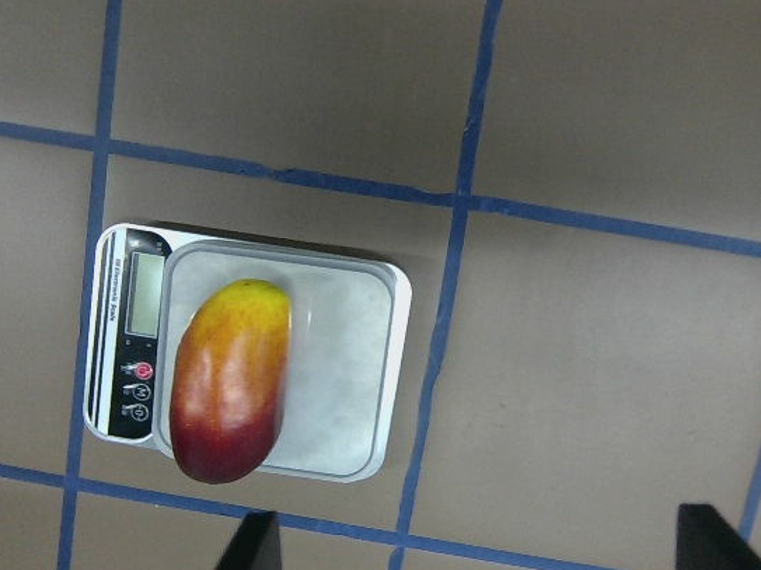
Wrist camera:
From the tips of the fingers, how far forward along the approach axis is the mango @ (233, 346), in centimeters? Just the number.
20.3
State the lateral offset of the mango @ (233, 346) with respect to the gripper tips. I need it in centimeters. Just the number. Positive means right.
-12.0
